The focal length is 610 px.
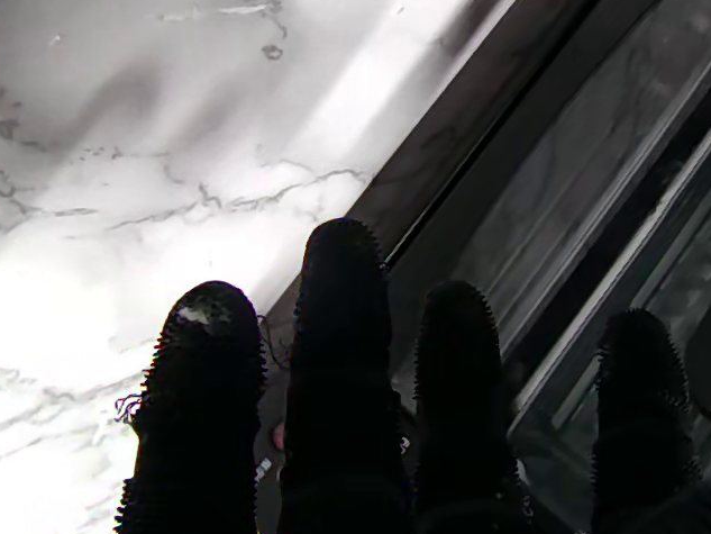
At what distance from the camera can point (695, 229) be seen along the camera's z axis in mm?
236

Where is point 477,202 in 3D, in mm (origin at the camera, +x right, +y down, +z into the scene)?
(53, -28, 260)

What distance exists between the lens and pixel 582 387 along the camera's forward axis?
24.0 centimetres

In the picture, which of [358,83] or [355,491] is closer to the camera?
[355,491]

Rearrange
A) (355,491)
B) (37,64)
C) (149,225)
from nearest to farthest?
(355,491) < (37,64) < (149,225)

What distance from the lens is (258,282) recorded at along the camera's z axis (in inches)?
10.02

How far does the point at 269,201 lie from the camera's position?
0.23 metres

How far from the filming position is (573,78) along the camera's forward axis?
0.25 metres

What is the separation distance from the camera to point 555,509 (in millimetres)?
231

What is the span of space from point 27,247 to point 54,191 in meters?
0.02

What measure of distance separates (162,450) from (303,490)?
2.2 centimetres

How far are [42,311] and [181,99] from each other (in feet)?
0.23

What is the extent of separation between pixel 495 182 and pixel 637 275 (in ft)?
0.24

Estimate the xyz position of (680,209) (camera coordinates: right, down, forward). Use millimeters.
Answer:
(137, -24, 238)

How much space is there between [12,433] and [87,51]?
0.12 meters

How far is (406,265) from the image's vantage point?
26.8 cm

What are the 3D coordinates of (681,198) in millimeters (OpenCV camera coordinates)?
(137, -28, 238)

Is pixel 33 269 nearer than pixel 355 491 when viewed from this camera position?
No

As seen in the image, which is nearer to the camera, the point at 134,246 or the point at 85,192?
the point at 85,192

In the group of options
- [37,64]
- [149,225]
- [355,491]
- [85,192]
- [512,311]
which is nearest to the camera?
[355,491]

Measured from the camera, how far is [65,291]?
19.5cm

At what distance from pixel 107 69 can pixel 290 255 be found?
0.11 meters

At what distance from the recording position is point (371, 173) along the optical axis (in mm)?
263
